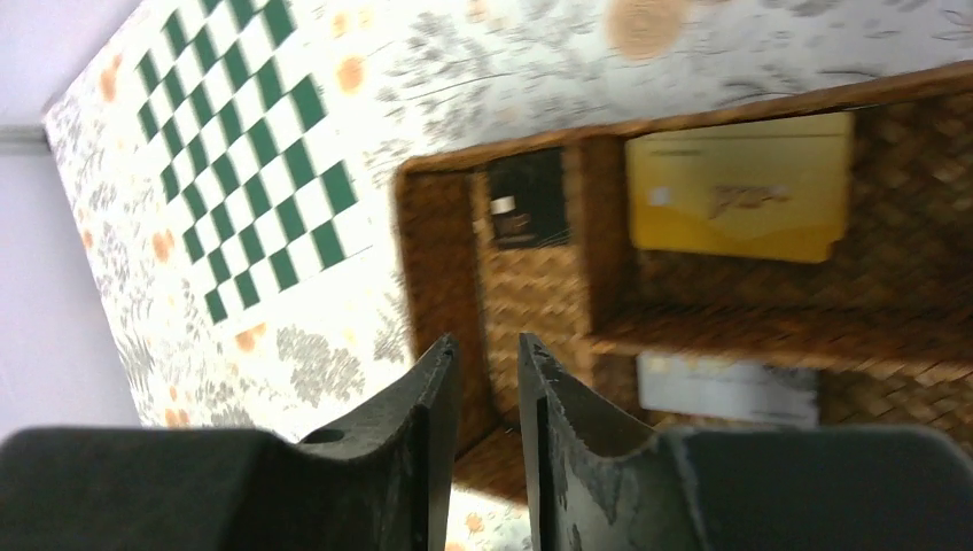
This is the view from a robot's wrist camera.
**Relative to where the hand is now, is the gold card left or right?**
right

**What's the sideways correction so the jaws line up with the basket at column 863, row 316? (in centimetres)**
16.8 centimetres to the right

